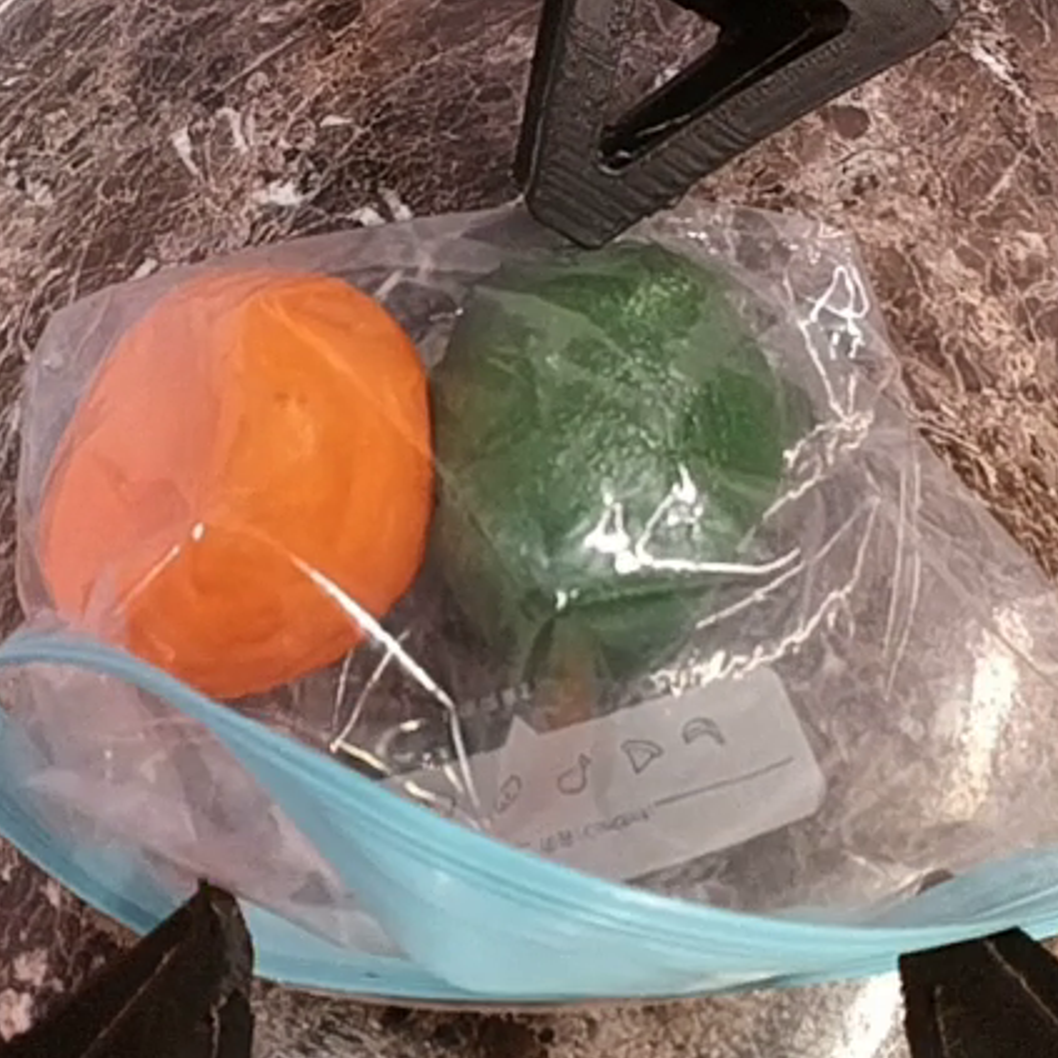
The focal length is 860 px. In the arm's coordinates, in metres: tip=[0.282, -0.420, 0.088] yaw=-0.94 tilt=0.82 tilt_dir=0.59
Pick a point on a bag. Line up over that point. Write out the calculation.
Bag: pixel (521, 609)
Where the gripper would land: (563, 893)
Offset right in the image ≈ -0.007 m
Offset up in the image ≈ 0.048 m
Image right, in the arm's axes = (cos(yaw), sin(yaw)) = (cos(-0.94), sin(-0.94)) = (0.590, -0.808)
Image up, in the arm's axes = (-sin(yaw), cos(yaw)) = (0.808, 0.590)
Move = offset right × image right + offset up × image up = -0.007 × (0.590, -0.808) + 0.048 × (0.808, 0.590) = (0.035, 0.034) m
Target = tip + move = (0.282, -0.420) + (0.035, 0.034) = (0.317, -0.386) m
Distance to move = √(0.035² + 0.034²) = 0.049 m
Lined up before moving (within 0.02 m)? 0.049 ≥ 0.02, so no
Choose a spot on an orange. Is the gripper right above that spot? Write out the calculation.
Orange: pixel (243, 453)
Where the gripper would land: (563, 893)
Offset right in the image ≈ -0.049 m
Offset up in the image ≈ 0.067 m
Image right, in the arm's axes = (cos(yaw), sin(yaw)) = (cos(-0.94), sin(-0.94)) = (0.590, -0.808)
Image up, in the arm's axes = (-sin(yaw), cos(yaw)) = (0.808, 0.590)
Move = offset right × image right + offset up × image up = -0.049 × (0.590, -0.808) + 0.067 × (0.808, 0.590) = (0.025, 0.079) m
Target = tip + move = (0.282, -0.420) + (0.025, 0.079) = (0.307, -0.341) m
Distance to move = √(0.025² + 0.079²) = 0.083 m
Lined up (within 0.02 m)? 0.083 ≥ 0.02, so no
